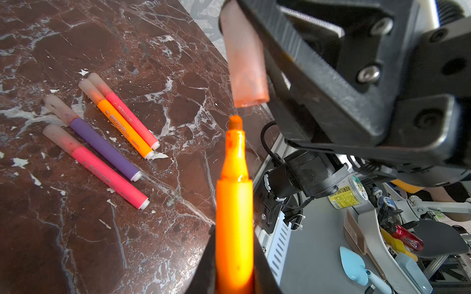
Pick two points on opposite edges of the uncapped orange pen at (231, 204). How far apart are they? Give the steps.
Physical size ~ 1.4 cm
Edge pixels: (216, 204), (253, 204)
Size in the image = 253 - 216 = 37 px
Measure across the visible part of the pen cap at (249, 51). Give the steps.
Physical size ~ 1.5 cm
Edge pixels: (226, 55), (263, 49)
Size in the image = sqrt((263 - 226)**2 + (55 - 49)**2) = 37 px
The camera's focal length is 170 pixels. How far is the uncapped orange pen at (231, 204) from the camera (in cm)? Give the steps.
Depth = focal length * physical size / size in the image = 170 * 1.4 / 37 = 6.4 cm
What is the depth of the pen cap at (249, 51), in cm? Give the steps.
Depth = focal length * physical size / size in the image = 170 * 1.5 / 37 = 6.9 cm
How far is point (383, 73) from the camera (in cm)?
6.9
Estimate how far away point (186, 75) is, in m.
0.390
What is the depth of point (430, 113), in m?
0.061
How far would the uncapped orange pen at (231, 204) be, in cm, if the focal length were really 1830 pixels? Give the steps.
Depth = focal length * physical size / size in the image = 1830 * 1.4 / 37 = 69.2 cm
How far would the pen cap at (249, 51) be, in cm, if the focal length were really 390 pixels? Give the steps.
Depth = focal length * physical size / size in the image = 390 * 1.5 / 37 = 15.8 cm
